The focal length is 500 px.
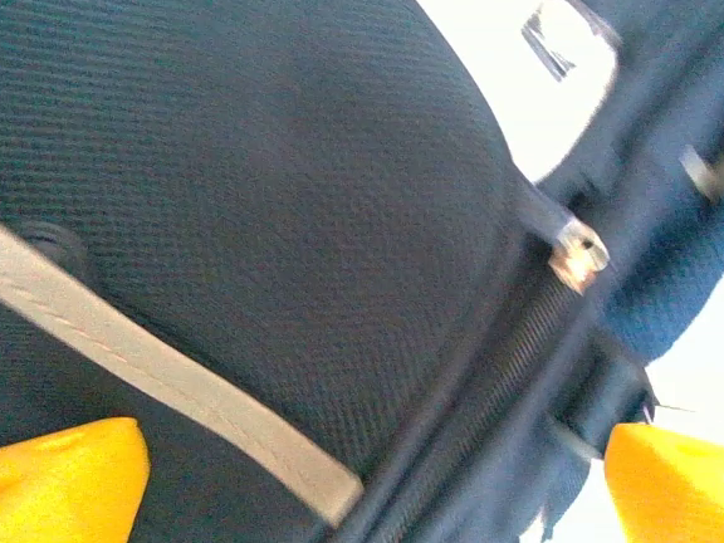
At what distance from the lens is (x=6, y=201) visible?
0.268 ft

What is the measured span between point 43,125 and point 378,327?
0.237ft

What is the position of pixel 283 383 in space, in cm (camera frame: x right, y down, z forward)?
(-1.6, 2.3, 10.0)

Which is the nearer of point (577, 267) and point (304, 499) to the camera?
point (304, 499)

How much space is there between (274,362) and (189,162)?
0.042 m

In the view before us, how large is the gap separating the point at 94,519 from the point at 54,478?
0.014 m

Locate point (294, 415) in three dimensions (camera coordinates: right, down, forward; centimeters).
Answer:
(-1.4, 2.9, 10.1)

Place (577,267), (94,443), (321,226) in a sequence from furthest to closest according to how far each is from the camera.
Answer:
(577,267), (321,226), (94,443)

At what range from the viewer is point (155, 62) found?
90mm

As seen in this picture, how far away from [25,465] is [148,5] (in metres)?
0.080

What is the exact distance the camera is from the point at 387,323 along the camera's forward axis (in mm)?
108

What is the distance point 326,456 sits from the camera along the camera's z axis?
103 mm

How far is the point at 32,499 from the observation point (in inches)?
2.62

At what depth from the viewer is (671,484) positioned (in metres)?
0.075

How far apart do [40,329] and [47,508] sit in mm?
30

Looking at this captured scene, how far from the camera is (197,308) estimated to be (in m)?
0.094

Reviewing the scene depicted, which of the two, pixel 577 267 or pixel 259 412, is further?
pixel 577 267

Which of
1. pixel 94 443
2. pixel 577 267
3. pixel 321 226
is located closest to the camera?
pixel 94 443

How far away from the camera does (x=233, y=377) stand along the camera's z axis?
0.317ft

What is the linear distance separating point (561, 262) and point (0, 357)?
124 mm

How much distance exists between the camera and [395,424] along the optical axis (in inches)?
4.25

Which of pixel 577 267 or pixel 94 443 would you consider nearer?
pixel 94 443

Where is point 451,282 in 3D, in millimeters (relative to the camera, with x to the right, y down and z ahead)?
(20, 2, 113)
